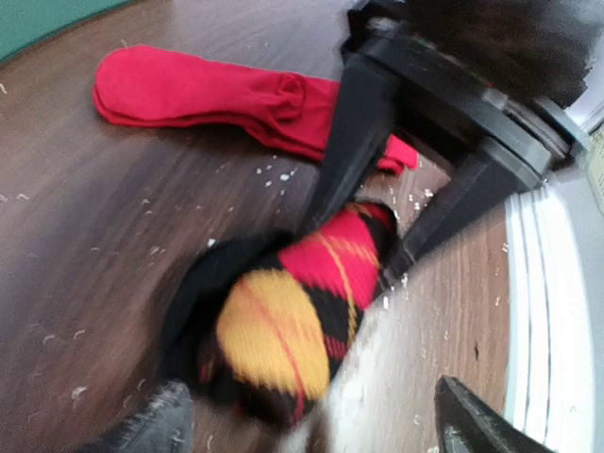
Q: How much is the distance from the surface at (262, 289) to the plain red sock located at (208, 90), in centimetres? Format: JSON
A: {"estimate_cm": 15.5}
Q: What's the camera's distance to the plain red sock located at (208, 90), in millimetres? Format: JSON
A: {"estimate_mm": 185}
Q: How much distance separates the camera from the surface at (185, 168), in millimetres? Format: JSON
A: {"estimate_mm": 163}
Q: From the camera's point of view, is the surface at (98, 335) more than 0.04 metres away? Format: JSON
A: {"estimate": true}
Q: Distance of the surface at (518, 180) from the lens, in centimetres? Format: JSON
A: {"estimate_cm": 8.4}
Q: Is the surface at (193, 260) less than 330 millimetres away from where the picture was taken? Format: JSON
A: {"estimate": true}
